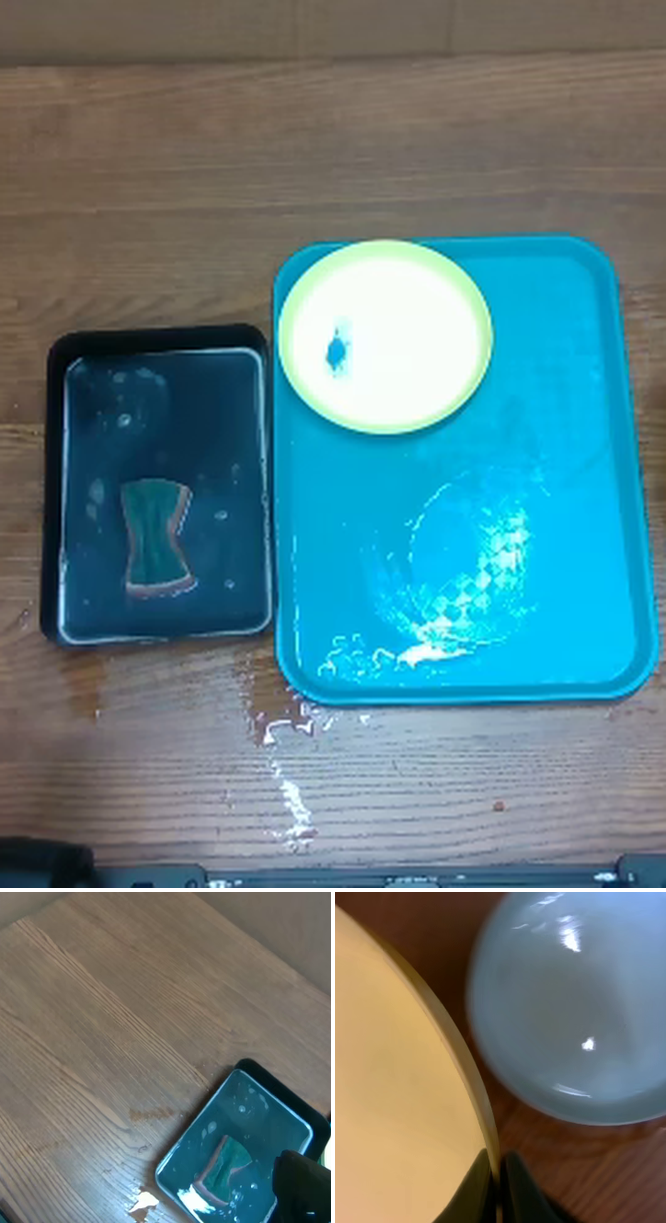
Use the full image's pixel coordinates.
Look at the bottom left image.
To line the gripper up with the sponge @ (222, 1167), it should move 14 centimetres right and 28 centimetres down.
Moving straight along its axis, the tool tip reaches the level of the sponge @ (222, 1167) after 27 centimetres.
